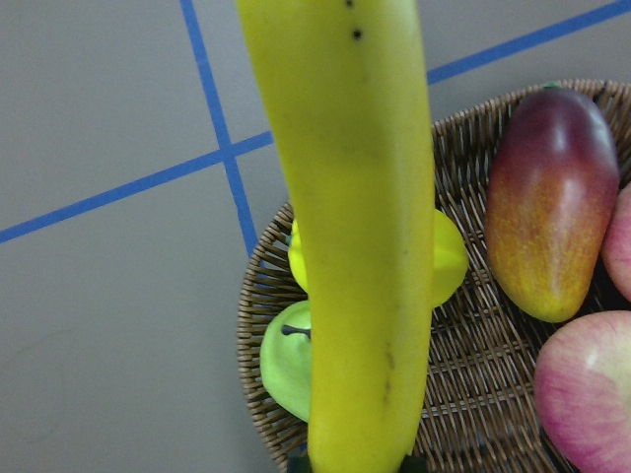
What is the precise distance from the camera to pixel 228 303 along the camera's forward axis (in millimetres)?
326

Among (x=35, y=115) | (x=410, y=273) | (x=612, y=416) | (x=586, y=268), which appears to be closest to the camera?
(x=410, y=273)

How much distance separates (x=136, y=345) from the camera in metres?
0.34

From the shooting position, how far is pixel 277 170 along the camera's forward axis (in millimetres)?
334

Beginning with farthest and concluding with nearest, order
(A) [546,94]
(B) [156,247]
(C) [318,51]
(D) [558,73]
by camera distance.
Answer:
(B) [156,247]
(D) [558,73]
(A) [546,94]
(C) [318,51]

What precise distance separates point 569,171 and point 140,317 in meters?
0.29

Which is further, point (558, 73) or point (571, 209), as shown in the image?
point (558, 73)

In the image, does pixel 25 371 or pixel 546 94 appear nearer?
pixel 546 94

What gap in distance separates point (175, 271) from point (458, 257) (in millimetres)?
205

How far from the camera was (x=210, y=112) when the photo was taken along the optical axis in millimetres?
351

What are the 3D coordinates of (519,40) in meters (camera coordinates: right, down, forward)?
(0.141, -0.134, 0.314)

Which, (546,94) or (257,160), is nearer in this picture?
(546,94)

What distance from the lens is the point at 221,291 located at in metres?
0.33

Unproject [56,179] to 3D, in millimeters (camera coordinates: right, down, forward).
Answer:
(-210, -45, 369)

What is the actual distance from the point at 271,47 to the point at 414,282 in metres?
0.06

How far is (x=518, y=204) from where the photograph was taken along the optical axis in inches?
9.30

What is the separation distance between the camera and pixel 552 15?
312mm

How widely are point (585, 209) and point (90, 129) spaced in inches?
14.00

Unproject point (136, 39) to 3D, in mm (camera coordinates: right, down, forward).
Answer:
(-147, -161, 373)

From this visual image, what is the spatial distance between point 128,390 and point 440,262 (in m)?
0.24

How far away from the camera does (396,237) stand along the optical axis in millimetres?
107

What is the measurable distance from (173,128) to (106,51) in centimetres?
9.6

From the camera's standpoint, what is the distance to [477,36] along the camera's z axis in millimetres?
320
